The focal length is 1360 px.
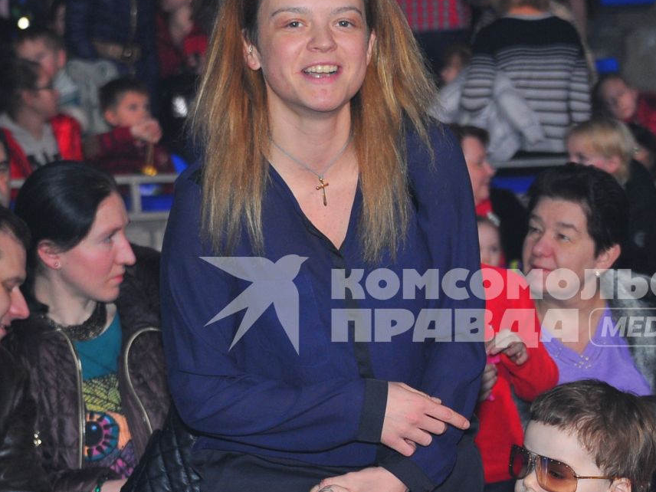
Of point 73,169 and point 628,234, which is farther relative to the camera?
point 628,234

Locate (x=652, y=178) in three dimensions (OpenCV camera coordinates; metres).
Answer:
(1.24, -0.26, 5.12)

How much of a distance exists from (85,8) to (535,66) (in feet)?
7.70

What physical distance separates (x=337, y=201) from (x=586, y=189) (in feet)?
5.25

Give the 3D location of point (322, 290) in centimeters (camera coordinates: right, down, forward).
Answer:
(-1, 7, 202)

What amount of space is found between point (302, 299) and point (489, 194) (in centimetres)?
337

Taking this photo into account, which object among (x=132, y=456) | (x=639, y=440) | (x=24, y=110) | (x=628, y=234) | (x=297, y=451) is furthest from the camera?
(x=24, y=110)

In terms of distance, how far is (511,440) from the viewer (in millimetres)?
3338

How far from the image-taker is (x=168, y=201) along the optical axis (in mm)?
6564

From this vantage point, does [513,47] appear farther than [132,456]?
Yes

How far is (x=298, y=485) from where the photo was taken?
202cm

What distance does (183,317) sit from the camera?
2.05m

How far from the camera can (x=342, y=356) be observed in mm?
2030

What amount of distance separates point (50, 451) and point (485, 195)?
229cm

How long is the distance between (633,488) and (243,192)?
95cm

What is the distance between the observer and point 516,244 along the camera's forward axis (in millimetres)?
5233

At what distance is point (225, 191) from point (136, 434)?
4.68 feet

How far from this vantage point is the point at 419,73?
216 cm

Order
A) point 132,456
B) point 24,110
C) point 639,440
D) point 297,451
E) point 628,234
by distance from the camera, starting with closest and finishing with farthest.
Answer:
point 297,451 → point 639,440 → point 132,456 → point 628,234 → point 24,110

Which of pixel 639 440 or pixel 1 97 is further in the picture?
pixel 1 97

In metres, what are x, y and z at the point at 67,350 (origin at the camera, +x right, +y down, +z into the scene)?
(-0.63, 0.25, 3.37)

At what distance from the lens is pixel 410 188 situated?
6.86 ft

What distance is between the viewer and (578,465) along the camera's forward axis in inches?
93.3
